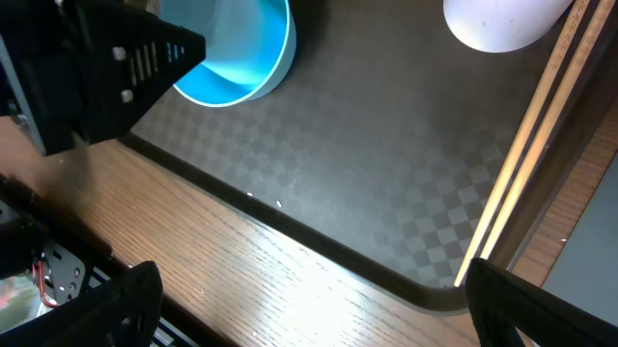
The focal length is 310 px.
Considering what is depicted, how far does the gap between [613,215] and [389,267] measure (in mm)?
155

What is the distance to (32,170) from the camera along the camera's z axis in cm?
39.7

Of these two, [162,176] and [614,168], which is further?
[162,176]

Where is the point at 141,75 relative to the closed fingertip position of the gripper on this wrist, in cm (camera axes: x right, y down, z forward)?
(-8.5, -8.5, 6.5)

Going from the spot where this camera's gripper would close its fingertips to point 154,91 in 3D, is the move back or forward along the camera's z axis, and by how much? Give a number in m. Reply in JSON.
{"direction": "forward", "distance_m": 0.076}

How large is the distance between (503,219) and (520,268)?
0.134 feet

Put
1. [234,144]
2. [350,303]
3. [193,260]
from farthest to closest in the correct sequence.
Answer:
[193,260]
[234,144]
[350,303]

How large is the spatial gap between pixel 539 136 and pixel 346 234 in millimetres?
158

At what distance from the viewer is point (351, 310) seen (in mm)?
275

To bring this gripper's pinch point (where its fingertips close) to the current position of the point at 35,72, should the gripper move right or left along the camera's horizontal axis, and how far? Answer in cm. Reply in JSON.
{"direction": "left", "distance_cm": 10.4}

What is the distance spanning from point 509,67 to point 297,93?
16.0 centimetres

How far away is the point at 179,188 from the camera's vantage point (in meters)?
0.33

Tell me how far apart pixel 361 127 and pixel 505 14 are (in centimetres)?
11.8

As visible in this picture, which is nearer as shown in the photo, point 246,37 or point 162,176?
point 246,37

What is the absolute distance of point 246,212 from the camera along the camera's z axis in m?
0.29

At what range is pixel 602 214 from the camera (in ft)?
0.69

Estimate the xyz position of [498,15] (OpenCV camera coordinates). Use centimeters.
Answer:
(11.2, -9.1, 18.0)

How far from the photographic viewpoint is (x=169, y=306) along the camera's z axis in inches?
13.48

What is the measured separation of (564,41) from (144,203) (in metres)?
0.39

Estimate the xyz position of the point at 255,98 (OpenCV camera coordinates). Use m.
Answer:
(-0.043, -0.063, 0.269)

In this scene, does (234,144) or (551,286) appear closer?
(551,286)

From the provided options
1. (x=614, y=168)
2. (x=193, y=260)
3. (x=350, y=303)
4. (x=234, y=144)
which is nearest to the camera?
(x=614, y=168)

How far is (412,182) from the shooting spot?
0.25 meters

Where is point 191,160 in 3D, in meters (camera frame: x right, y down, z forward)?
(-0.115, -0.012, 0.314)

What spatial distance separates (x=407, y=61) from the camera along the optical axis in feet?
0.79

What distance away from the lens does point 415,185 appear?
0.811 ft

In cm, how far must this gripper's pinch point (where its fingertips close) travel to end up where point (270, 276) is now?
21.7
